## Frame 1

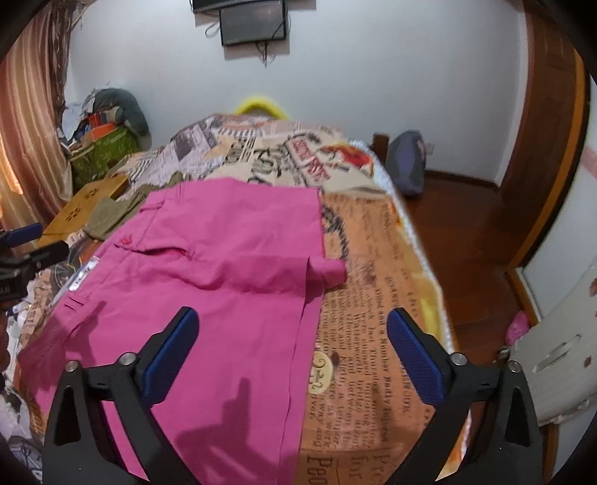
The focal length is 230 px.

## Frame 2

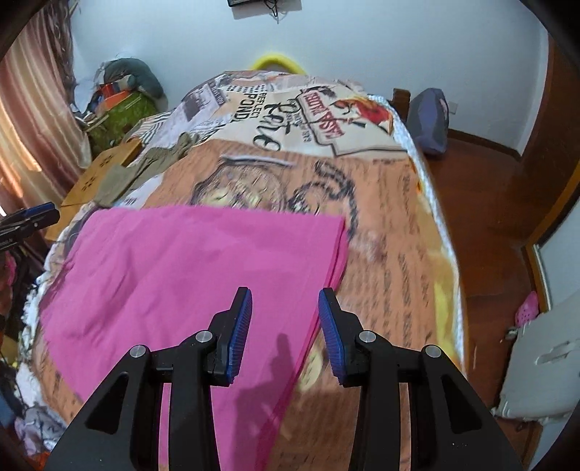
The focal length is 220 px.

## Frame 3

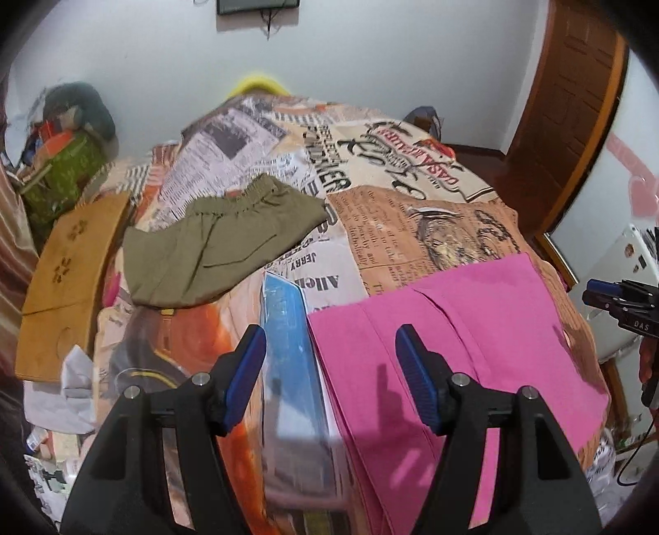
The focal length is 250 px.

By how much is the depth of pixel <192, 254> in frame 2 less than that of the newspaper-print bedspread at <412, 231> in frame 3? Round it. 10 centimetres
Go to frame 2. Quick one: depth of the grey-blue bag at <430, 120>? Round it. 98 centimetres
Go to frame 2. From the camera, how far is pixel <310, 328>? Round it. 18 centimetres
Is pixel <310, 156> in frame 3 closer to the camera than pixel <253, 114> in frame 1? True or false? true
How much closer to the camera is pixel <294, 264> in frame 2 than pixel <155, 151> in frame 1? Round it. 73 centimetres
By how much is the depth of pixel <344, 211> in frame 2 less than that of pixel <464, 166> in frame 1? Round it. 118 centimetres
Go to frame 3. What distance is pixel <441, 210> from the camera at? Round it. 36 centimetres
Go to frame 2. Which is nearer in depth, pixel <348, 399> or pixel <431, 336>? pixel <348, 399>
